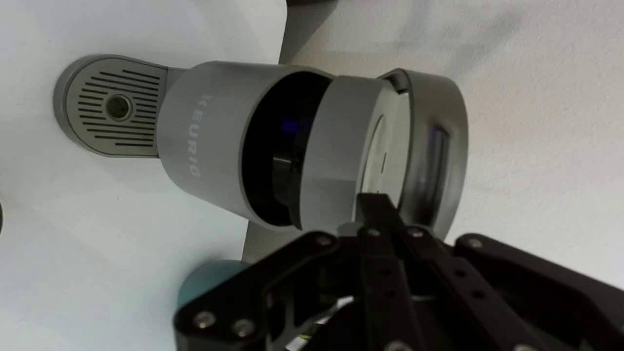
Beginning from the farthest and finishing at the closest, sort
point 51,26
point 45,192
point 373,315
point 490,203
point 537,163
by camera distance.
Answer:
point 490,203
point 537,163
point 45,192
point 51,26
point 373,315

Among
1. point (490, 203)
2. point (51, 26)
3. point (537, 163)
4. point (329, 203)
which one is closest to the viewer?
point (329, 203)

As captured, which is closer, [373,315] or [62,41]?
[373,315]

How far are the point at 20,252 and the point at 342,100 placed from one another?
1.239 feet

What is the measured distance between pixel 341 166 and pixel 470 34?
0.559 m

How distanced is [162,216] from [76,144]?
0.148 m

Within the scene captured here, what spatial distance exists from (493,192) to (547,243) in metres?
0.117

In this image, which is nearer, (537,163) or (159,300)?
(159,300)

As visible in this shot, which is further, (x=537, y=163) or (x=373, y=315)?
(x=537, y=163)

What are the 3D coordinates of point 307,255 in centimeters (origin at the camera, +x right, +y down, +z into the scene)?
(-0.2, 2.4, 11.1)

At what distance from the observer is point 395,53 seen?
70.7 centimetres

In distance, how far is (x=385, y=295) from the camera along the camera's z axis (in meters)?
0.087

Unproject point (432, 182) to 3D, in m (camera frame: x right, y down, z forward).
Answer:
(0.062, 0.003, 0.186)

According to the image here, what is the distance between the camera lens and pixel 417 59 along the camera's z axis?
0.685 m

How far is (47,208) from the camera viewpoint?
0.377 m

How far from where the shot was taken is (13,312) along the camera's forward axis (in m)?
0.378

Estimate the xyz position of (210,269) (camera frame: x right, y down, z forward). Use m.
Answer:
(-0.161, 0.146, 0.563)

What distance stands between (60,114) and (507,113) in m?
0.638

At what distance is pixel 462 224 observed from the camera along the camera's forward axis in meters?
0.679

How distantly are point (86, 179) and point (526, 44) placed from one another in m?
0.665

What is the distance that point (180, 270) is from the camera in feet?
1.778

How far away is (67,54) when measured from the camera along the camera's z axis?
1.172 ft

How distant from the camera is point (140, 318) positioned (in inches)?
19.97
